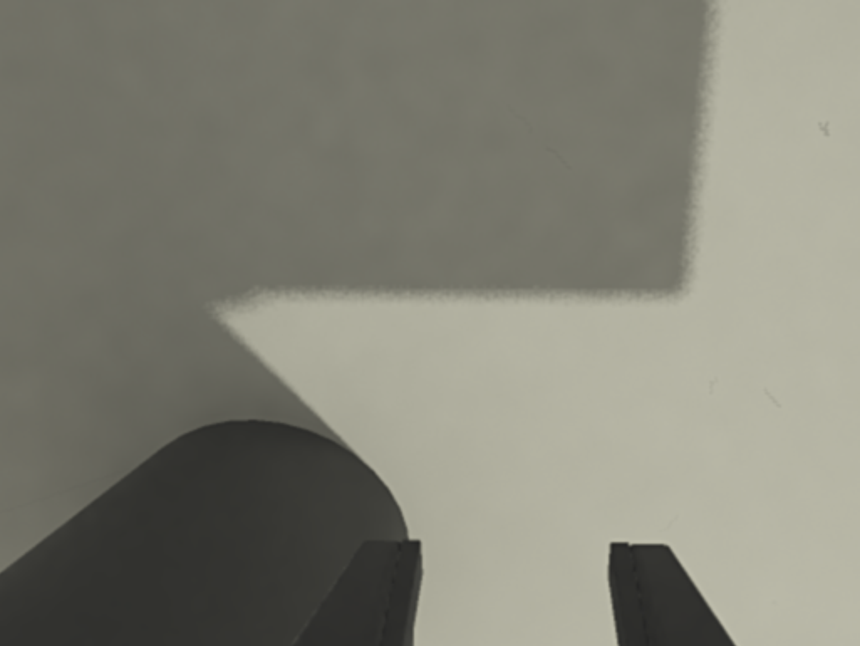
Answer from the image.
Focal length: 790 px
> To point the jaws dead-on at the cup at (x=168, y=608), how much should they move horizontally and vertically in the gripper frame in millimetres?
left: 45 and down: 7
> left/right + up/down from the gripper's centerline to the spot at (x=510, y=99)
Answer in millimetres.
left: 2 and up: 47
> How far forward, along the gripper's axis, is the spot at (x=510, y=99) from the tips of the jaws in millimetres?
66
